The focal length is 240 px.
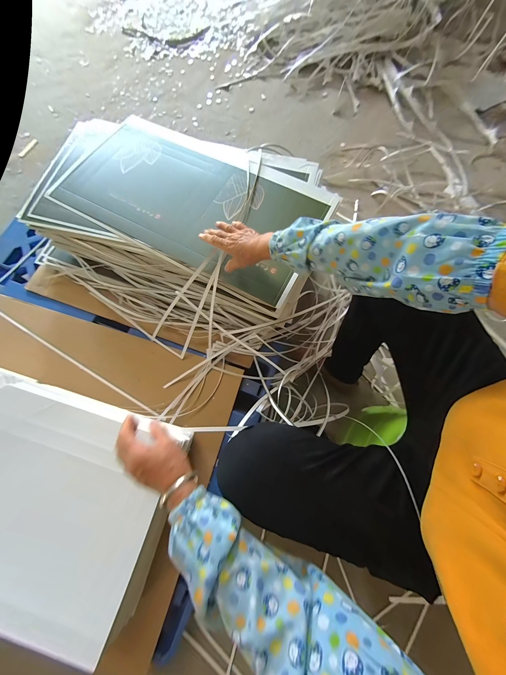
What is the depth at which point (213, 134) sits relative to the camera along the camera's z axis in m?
1.177

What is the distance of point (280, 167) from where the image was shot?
26.69 inches

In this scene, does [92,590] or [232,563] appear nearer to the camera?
[232,563]

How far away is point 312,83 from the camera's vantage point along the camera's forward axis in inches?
51.13

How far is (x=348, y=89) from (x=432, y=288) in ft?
5.249

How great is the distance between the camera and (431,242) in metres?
0.242

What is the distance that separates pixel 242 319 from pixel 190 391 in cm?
23.9

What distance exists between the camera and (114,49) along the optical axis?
4.438 ft

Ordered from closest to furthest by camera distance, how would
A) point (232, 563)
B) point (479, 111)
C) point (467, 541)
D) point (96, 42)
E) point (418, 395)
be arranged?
1. point (467, 541)
2. point (232, 563)
3. point (418, 395)
4. point (479, 111)
5. point (96, 42)

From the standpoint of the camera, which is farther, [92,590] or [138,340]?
[138,340]

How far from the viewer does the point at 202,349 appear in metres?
0.683

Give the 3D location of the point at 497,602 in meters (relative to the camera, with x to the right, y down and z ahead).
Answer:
(0.178, 0.193, 0.174)

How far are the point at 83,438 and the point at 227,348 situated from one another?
14.40 inches

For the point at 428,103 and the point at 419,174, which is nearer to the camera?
the point at 419,174

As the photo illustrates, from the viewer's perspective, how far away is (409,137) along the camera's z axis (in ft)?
3.795

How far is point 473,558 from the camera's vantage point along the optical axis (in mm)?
201

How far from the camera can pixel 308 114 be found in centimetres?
116.2

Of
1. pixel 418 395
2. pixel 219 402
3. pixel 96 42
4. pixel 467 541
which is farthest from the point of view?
pixel 96 42

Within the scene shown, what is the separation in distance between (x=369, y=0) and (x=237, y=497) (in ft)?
7.477

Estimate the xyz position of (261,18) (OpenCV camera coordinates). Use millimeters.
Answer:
(45, -1740, 1306)

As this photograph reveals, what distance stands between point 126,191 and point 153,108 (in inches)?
39.27

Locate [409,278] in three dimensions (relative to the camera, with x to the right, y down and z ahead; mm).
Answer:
(172, -65, 264)

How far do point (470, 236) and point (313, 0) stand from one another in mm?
1951
